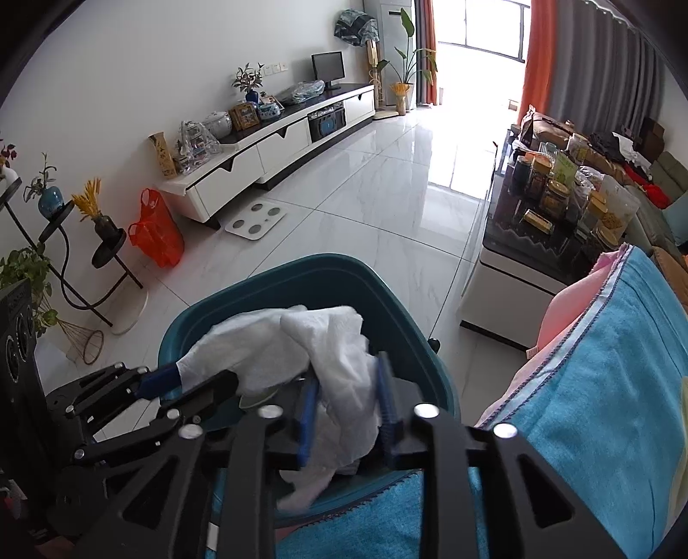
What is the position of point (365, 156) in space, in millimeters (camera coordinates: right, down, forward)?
(152, -1103, 1846)

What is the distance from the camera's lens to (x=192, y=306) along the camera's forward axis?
20.7cm

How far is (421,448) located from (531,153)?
1.262 m

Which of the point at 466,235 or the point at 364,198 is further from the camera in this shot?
the point at 364,198

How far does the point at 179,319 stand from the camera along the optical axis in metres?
0.197

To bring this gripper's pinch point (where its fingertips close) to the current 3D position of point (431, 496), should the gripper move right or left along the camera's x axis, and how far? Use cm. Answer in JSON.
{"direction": "right", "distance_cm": 1.9}

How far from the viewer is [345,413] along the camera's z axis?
0.339ft

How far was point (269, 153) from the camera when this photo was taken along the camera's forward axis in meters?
1.485

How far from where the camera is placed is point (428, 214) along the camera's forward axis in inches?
54.08

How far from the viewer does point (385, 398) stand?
0.087 meters

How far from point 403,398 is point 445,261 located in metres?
1.163

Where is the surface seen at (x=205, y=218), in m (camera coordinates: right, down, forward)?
(-0.783, -0.449, 1.284)

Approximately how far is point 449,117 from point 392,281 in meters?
2.830

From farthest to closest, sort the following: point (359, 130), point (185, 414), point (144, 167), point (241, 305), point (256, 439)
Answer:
point (359, 130), point (144, 167), point (241, 305), point (185, 414), point (256, 439)

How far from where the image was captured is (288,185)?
163.3 cm

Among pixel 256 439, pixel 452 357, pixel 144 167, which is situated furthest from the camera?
pixel 144 167

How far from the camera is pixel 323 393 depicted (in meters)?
0.104

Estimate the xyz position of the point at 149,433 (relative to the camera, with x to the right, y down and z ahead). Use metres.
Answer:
(-0.087, 0.060, 0.082)

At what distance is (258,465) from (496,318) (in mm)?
868

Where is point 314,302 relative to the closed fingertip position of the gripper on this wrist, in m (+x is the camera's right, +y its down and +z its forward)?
(-0.031, -0.032, 0.130)

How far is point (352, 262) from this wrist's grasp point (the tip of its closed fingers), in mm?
122

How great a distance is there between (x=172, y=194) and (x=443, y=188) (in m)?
1.640

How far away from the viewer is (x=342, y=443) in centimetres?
11.0

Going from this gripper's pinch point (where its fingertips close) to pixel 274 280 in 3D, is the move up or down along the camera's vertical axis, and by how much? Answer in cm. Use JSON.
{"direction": "up", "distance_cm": 5.3}

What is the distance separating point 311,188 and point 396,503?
1.717 m

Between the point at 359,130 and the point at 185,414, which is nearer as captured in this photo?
the point at 185,414

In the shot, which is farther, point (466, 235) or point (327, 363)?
point (466, 235)
